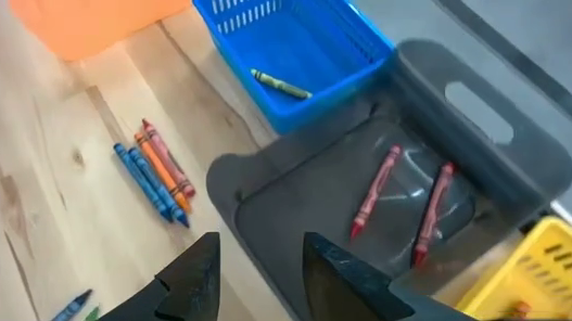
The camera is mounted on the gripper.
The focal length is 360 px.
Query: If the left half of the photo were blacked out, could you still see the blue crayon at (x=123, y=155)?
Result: no
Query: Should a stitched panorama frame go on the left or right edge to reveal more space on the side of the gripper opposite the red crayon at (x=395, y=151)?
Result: left
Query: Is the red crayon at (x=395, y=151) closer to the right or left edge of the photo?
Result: right
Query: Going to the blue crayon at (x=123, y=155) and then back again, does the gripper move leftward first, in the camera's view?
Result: yes
